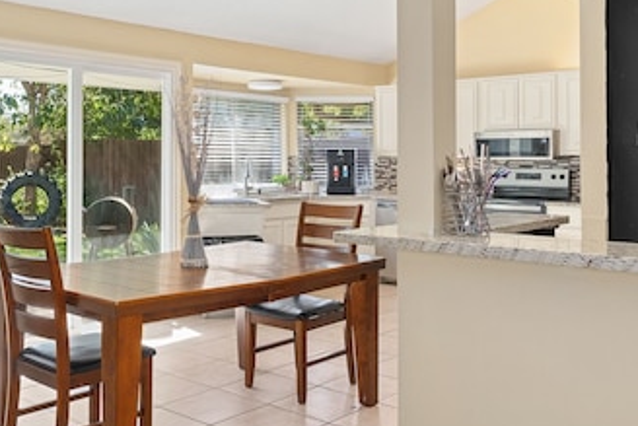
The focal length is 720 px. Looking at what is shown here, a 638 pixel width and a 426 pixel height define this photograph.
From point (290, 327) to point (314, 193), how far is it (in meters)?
3.53

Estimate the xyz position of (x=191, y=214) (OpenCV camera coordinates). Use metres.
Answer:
(-0.59, 0.01, 3.27)

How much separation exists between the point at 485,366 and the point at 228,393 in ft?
6.59

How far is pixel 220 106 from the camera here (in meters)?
6.71

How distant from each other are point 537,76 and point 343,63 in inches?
70.2

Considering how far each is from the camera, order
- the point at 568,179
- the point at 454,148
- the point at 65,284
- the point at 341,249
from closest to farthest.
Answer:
the point at 454,148 < the point at 65,284 < the point at 341,249 < the point at 568,179

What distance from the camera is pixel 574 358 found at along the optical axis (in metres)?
1.91

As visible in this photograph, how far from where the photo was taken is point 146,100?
5.11 metres

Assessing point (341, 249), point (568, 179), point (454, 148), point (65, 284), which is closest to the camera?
point (454, 148)

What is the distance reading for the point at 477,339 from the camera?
2059 millimetres

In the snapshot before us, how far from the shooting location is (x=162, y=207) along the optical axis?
527 centimetres

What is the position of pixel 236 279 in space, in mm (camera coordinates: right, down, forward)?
(-345, 268, 2979)

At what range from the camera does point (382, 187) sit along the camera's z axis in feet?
24.2

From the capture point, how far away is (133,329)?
8.22 feet

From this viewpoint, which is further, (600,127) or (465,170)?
(600,127)

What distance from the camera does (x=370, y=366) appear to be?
143 inches

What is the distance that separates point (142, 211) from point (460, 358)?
3.52 meters

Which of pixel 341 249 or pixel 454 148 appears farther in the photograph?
pixel 341 249

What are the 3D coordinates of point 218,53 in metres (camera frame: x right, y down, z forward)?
(-0.79, -1.25, 5.53)

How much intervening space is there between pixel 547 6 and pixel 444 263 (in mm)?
4821

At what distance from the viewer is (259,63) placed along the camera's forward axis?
5.92m

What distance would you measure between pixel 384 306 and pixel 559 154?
183 cm

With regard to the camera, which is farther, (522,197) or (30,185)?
(522,197)
